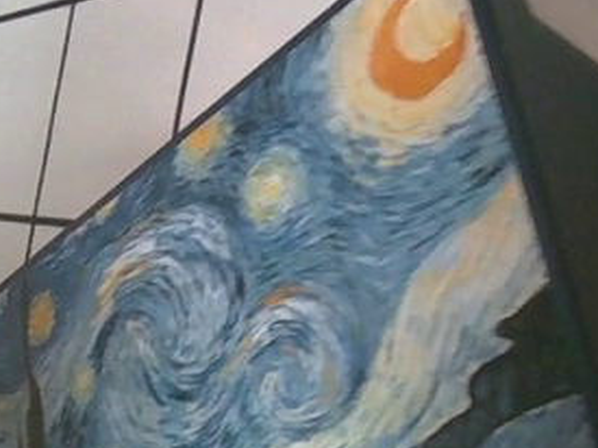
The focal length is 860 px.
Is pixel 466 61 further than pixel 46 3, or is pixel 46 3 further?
pixel 46 3

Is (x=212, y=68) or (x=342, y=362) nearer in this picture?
(x=342, y=362)

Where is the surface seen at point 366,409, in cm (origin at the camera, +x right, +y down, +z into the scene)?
(1.0, 2.9, 13.0)

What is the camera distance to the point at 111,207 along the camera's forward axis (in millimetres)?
197

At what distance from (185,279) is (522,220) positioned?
0.252 feet

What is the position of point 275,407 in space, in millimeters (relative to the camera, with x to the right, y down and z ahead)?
(-4, 31, 145)

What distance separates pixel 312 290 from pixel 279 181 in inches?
0.89

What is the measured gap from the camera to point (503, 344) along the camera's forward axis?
0.114 m

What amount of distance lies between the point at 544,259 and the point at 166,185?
93mm

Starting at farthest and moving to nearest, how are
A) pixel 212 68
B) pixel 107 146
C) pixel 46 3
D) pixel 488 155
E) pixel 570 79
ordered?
pixel 46 3, pixel 107 146, pixel 212 68, pixel 570 79, pixel 488 155

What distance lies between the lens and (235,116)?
16.9cm

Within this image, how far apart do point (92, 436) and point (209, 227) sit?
0.183 ft

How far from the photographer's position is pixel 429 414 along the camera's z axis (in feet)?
0.397

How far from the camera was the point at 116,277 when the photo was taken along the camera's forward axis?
19.0 cm

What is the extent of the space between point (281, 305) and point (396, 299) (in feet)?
0.085

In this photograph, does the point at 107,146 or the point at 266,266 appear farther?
the point at 107,146

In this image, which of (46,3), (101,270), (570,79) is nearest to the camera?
(570,79)

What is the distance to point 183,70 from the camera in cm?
33.0

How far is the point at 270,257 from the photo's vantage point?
0.504ft

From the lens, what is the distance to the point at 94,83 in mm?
378

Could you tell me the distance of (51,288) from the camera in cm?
21.2

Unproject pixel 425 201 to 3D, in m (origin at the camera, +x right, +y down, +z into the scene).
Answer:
(0.019, -0.003, 0.129)
